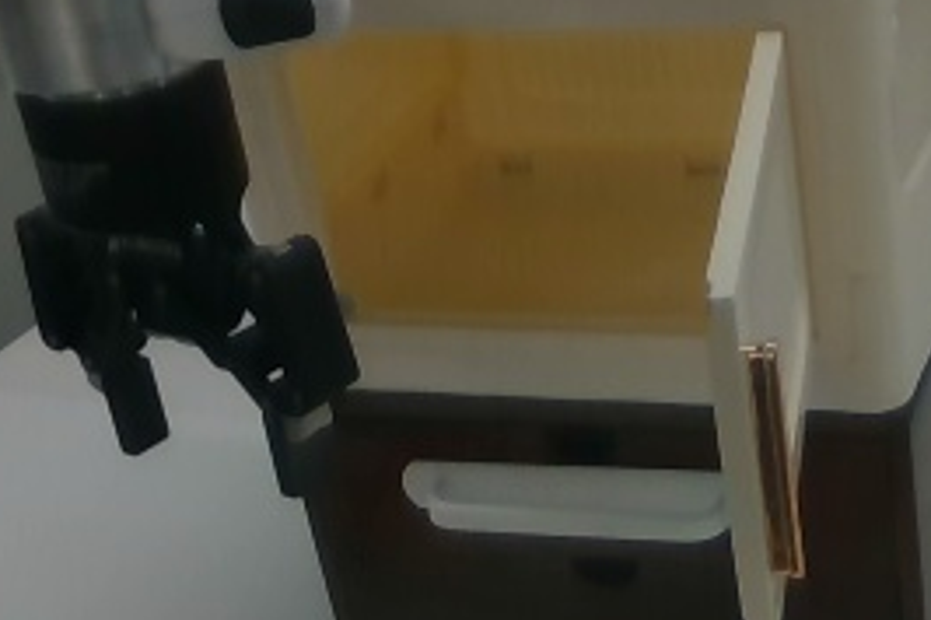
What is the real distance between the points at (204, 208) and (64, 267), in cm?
10.2
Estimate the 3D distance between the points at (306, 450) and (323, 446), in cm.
1.0
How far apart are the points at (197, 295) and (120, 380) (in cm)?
8.5
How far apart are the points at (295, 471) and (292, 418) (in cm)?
2.5
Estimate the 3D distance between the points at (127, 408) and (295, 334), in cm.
12.6
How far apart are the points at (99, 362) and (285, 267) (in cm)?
12.4
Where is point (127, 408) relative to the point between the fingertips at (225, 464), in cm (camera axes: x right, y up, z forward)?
-4.2, 2.3, 0.9
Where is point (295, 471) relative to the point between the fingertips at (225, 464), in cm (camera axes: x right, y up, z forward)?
3.5, -0.5, -3.7
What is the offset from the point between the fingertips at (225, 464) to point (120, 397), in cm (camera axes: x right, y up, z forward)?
-4.4, 2.7, 0.5
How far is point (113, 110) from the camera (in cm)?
75.5
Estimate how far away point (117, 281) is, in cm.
80.7
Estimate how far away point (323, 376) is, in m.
0.794
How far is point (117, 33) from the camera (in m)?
0.728
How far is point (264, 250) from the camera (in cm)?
77.9
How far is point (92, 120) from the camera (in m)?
0.748
